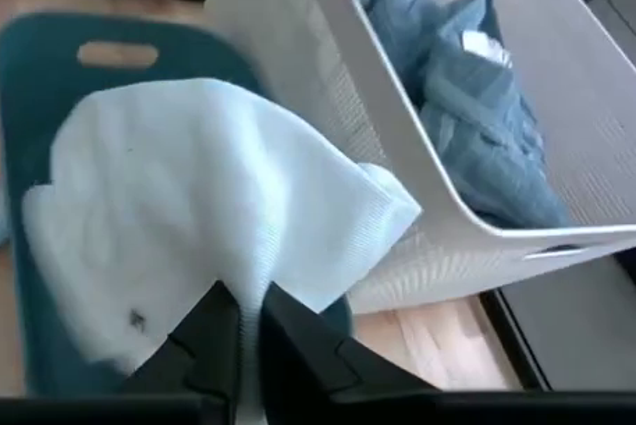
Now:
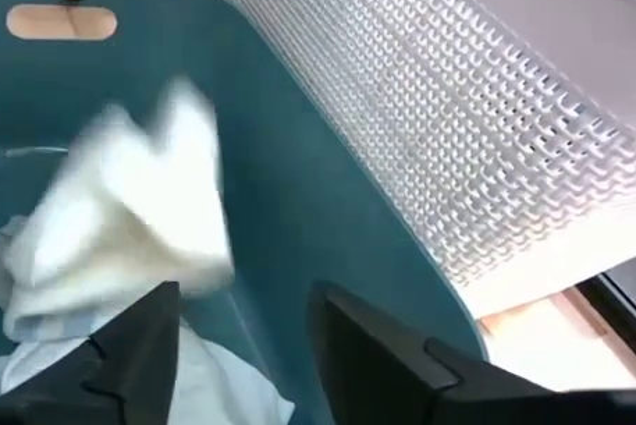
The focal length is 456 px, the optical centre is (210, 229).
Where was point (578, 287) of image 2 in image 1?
[479, 297]
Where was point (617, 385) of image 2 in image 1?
[481, 369]
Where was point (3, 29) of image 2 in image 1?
[74, 57]
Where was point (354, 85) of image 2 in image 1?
hidden
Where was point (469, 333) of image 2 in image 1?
[347, 323]
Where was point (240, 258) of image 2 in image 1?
hidden
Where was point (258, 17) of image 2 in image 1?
[262, 71]
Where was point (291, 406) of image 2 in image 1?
hidden
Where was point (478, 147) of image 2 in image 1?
hidden
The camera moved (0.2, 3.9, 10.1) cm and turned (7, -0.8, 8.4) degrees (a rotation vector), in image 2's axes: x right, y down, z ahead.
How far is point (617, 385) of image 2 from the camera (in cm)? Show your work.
Same point in image 1: (481, 369)
Lens distortion: small
Without the rotation = (481, 369) rotated by (-7, 0.8, -8.4) degrees = (524, 389)
Disparity in x = 524 - 617 = -93 px
Pixels from centre = 524 - 210 = 314 px
Depth = (focal length * move right - pixels from centre * move ahead) / disparity = (456 * 0.2 - 314 * 10.1) / (-93) = (91.2 - 3171.4) / (-93) = -3080.2 / (-93) = 33.1 cm
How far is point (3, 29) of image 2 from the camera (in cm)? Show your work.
Same point in image 1: (74, 57)
Lens distortion: small
Without the rotation = (74, 57) rotated by (-7, 0.8, -8.4) degrees = (67, 139)
Disparity in y = 139 - 29 = 110 px
Pixels from centre = 139 - 229 = -90 px
Depth = (focal length * move down - pixels from centre * move ahead) / disparity = (456 * 3.9 - (-90) * 10.1) / 110 = (1778.4 - (-909)) / 110 = 2687.4 / 110 = 24.4 cm
